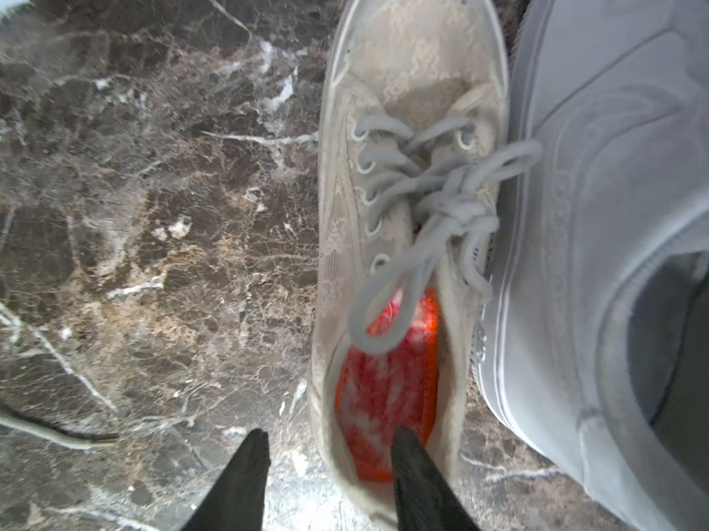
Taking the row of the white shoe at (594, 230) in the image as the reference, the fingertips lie below it.
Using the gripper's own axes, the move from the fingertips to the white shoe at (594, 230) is 8.8 centimetres right, 5.6 centimetres up and 3.1 centimetres forward.
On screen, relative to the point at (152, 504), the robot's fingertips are higher.
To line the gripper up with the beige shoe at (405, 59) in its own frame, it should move 3.6 centimetres right and 10.9 centimetres up.
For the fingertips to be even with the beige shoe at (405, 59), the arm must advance 10.4 centimetres.
